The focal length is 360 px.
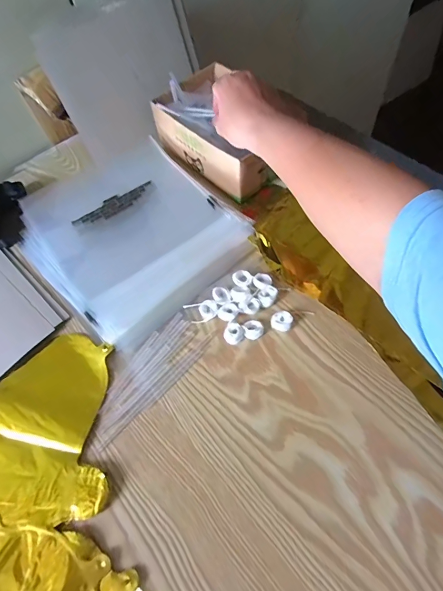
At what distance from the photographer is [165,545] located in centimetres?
30.5

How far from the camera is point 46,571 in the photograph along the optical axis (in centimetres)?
29.7

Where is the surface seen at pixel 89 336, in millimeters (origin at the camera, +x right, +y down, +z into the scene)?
(-145, 45, 400)

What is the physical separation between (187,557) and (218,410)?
12.0 centimetres

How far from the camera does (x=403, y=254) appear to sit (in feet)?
0.79

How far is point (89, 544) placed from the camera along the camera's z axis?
30.5cm

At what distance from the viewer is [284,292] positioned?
1.361 ft

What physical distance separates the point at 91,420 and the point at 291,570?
0.22 meters

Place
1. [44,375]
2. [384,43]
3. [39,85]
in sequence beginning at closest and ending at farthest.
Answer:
[44,375], [39,85], [384,43]

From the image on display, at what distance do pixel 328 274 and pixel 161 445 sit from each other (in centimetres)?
25.3

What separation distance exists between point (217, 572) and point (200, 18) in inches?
35.99

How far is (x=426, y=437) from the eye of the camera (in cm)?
32.9

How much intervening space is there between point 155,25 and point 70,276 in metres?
0.37

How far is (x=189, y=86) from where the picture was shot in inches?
20.59

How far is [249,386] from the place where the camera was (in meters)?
0.36

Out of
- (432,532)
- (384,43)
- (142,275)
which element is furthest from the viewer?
(384,43)

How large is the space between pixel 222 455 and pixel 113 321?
18.0cm

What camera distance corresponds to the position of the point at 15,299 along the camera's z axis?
17.11 inches

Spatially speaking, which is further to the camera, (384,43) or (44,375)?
(384,43)

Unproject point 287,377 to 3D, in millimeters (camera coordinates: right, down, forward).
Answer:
(66, 83, 365)

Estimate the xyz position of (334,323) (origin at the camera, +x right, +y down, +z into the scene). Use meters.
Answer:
(0.121, 0.030, 0.390)

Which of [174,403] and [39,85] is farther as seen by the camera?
[39,85]

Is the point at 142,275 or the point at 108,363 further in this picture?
the point at 142,275
